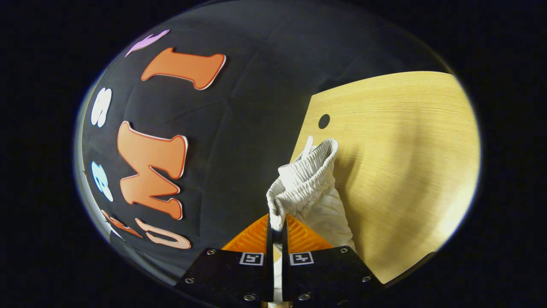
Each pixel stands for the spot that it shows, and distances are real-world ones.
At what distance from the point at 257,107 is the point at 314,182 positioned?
367 mm

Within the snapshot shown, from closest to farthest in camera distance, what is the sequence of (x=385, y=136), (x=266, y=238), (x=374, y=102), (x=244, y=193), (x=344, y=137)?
(x=266, y=238) < (x=385, y=136) < (x=374, y=102) < (x=344, y=137) < (x=244, y=193)

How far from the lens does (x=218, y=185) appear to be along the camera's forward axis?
1.421ft

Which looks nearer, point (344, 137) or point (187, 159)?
point (344, 137)

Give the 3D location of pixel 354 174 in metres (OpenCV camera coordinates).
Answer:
(0.165, 0.040, 0.247)

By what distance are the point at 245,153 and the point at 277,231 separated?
0.368 m

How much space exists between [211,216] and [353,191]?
49.8 centimetres

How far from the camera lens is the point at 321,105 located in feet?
1.419

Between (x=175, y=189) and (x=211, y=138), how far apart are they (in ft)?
0.789

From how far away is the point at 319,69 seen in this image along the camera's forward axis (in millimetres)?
441

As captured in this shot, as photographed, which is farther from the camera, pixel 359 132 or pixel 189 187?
pixel 189 187

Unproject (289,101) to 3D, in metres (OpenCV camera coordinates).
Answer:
(0.053, -0.235, 0.463)

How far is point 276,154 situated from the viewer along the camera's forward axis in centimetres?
49.8

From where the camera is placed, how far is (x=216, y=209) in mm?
452

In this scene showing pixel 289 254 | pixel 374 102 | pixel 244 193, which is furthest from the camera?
pixel 244 193

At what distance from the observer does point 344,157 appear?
0.289 meters

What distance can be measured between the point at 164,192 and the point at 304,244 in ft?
1.628

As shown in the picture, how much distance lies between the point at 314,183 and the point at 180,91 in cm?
45.6

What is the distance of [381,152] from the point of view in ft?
0.648

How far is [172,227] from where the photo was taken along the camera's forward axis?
0.395 meters

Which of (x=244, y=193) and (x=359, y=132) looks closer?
(x=359, y=132)

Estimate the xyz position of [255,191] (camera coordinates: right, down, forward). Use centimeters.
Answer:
(-7.3, 14.6, 49.8)

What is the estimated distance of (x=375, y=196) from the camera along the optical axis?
7.21 inches
